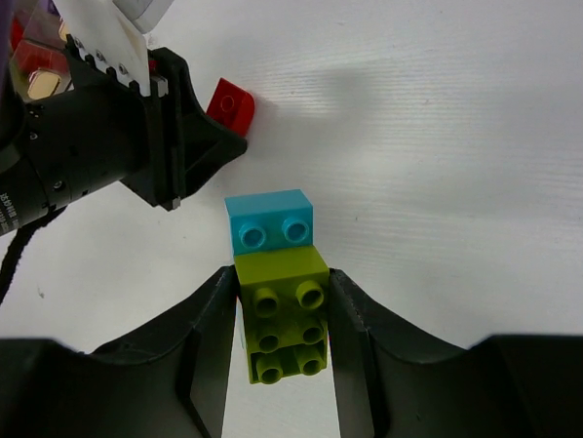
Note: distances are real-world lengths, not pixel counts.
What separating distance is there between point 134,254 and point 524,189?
0.35 metres

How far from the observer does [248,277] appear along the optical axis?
0.13 m

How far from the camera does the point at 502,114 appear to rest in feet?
0.75

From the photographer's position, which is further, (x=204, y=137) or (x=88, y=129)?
(x=204, y=137)

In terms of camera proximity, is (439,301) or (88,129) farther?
(439,301)

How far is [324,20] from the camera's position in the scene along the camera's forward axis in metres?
0.28

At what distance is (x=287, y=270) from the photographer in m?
0.13

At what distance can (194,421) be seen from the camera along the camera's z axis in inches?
3.12

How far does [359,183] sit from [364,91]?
6.5cm

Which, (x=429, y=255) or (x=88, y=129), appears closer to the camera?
(x=88, y=129)

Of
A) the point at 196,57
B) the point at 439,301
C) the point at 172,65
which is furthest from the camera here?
the point at 196,57

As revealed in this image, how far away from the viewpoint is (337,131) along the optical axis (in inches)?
11.08

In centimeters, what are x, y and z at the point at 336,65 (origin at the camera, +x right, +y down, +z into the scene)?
(3.3, -11.1, 28.0)

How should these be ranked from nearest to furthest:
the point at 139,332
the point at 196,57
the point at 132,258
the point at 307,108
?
the point at 139,332
the point at 307,108
the point at 196,57
the point at 132,258

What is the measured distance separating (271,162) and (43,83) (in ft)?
0.96

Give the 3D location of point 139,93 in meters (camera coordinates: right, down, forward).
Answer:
(-0.083, -0.069, 0.207)

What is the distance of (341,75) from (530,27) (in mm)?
116

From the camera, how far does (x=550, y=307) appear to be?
0.22 meters

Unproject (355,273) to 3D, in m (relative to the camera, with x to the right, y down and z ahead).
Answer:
(0.046, 0.039, 0.278)

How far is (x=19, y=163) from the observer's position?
0.17 metres

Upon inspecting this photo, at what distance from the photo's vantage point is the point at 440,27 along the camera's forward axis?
245 millimetres

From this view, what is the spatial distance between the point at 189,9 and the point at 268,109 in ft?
0.44

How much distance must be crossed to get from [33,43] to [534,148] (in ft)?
1.50
